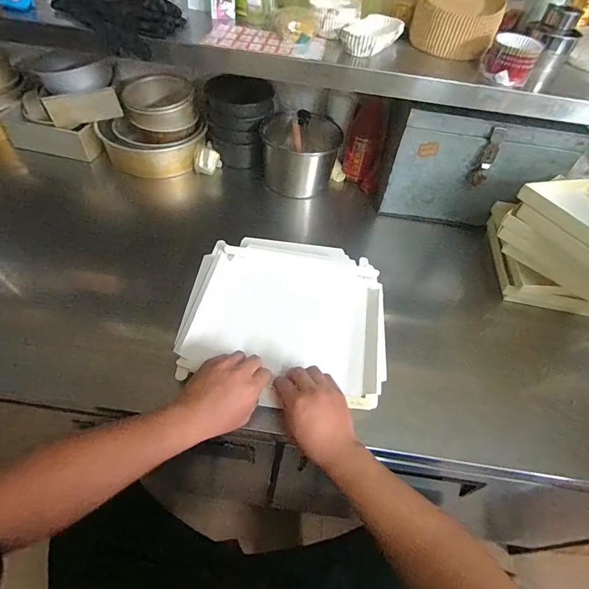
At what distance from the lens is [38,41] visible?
85.9 cm

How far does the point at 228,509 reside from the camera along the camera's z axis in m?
1.141

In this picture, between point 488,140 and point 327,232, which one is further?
point 327,232

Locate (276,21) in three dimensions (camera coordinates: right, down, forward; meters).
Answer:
(-0.033, -0.515, 0.704)

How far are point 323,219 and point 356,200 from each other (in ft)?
0.352

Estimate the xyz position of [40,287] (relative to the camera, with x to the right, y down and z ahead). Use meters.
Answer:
(-0.881, -0.025, 1.292)

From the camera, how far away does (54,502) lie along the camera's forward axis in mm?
404

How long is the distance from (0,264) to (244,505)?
3.556 feet

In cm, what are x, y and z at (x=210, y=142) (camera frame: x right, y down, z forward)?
(-21.0, -37.9, 93.1)

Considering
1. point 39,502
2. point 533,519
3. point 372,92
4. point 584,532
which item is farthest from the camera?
point 533,519

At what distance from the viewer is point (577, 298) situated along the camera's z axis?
65.6 centimetres

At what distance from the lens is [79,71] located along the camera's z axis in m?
0.812

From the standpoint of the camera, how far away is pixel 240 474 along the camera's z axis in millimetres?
1159

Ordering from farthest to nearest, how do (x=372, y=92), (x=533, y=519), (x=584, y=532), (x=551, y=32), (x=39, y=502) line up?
(x=533, y=519) → (x=584, y=532) → (x=372, y=92) → (x=551, y=32) → (x=39, y=502)

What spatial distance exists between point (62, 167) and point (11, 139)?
0.126 meters

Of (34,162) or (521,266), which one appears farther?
(34,162)

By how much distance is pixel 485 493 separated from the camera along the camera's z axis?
115.6cm

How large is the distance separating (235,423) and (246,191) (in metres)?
0.700

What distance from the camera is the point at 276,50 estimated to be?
633 millimetres

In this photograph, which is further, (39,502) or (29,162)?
(29,162)

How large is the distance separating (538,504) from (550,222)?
0.842m

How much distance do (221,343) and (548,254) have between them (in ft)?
1.874

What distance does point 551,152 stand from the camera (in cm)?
72.7
